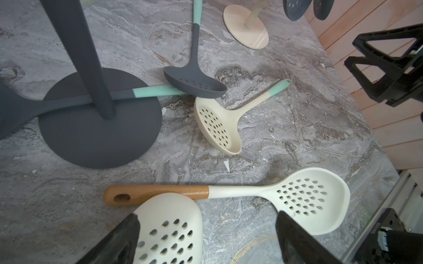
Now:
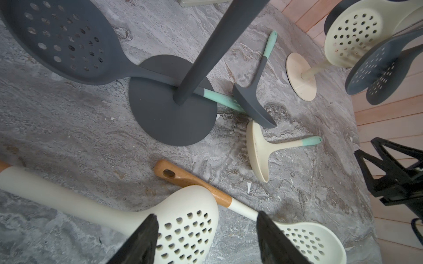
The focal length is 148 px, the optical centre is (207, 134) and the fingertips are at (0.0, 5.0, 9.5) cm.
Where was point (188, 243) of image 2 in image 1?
[165, 261]
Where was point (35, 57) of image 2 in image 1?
out of view
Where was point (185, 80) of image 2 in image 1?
[91, 92]
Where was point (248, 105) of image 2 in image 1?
[184, 85]
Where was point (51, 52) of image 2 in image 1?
out of view
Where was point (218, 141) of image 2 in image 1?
[174, 135]
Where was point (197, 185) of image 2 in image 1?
[159, 194]
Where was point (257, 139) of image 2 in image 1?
[217, 113]
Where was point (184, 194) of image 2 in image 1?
[142, 212]
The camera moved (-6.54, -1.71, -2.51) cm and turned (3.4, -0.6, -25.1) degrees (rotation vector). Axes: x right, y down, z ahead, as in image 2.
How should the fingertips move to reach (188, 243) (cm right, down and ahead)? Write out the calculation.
Same point in image 1: (165, 261)
Lens distortion: small
Corrected for the turn = (165, 261) rotated by (-3.4, 0.6, 25.1) degrees = (111, 245)
Parallax in x = 111 - 188 = -77 px
Pixels from centre = 111 - 207 = -96 px
Depth = (focal length * move right - pixels from centre * move ahead) / parallax = (148 * (-6.54) - (-96) * (-2.51)) / (-77) = (-967.92 - 240.96) / (-77) = -1208.88 / (-77) = 15.7 cm
Right of the camera ~ -2.0 cm
Down from the camera ~ 10.8 cm
Offset = (right, down, depth) - fingertips = (-2.0, 10.8, 15.7) - (0.0, 5.0, 9.5) = (-2.0, 5.8, 6.2) cm
If I closed now, would that point be between the fingertips? no
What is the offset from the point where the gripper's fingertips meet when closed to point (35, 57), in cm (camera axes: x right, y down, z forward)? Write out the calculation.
Same point in image 1: out of view, so can't triangulate
Depth by eye ~ 13.7 cm
Right of the camera ~ -15.9 cm
Down from the camera ~ -6.7 cm
Offset = (right, down, depth) - fingertips = (-15.9, -6.7, 13.7) - (0.0, 5.0, 9.5) = (-15.9, -11.7, 4.2) cm
If I closed now, would that point be between the fingertips? no
